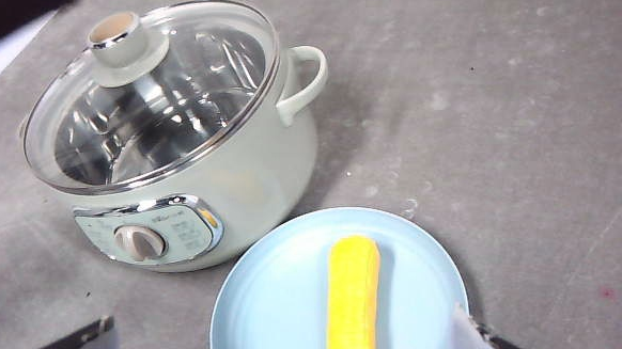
In the photo, does the yellow corn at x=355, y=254 appear to the left of the hand?
=> no
Say the move that gets the fingers lined up with the lid.
=> The horizontal and vertical correction to target the lid is 126 millimetres to the left and 41 millimetres up.
Let me know the depth of the lid.
=> From the lens, the lid is about 495 millimetres away.
Left/right offset of the light-blue plate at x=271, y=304 with respect to the end effector?
=> Measured sideways from the fingers, the position of the light-blue plate is 14 millimetres to the left.
